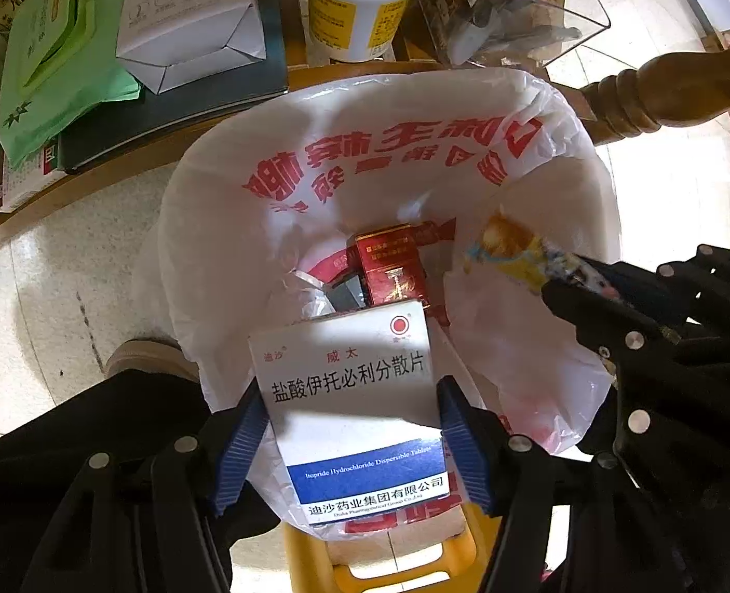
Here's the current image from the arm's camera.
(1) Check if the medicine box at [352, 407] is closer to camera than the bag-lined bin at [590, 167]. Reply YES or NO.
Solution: YES
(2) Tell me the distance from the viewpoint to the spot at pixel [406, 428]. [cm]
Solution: 10.5 centimeters
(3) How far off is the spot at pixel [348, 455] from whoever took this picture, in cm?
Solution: 10.2 centimeters
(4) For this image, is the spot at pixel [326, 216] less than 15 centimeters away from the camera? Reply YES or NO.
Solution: NO
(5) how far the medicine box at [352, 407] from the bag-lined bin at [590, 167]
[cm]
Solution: 16.9 centimeters
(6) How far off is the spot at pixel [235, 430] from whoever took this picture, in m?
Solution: 0.079 meters
